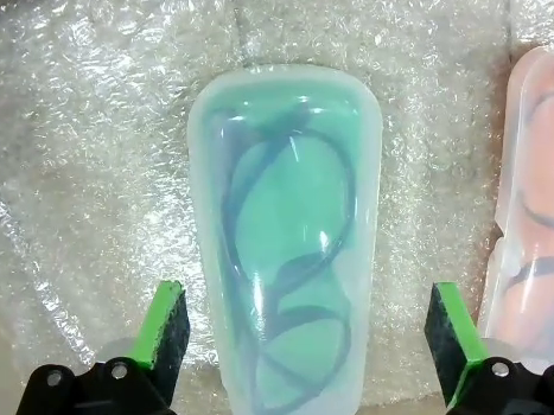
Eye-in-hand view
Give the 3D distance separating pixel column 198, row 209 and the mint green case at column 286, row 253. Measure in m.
0.037

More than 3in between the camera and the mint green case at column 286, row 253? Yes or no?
Yes

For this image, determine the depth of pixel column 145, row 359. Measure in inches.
4.0

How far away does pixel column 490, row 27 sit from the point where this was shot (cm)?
13.2

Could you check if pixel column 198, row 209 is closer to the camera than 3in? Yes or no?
No

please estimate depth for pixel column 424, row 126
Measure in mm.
150

